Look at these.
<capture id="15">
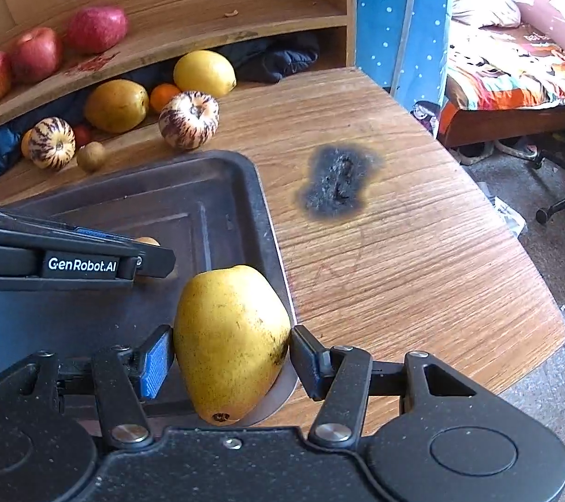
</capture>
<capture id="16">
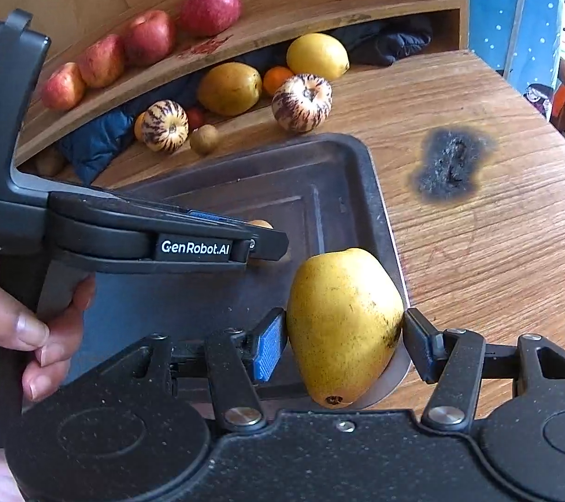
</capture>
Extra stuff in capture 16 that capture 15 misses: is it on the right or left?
left
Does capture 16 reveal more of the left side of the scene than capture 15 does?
yes
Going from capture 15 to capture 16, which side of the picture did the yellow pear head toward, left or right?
right
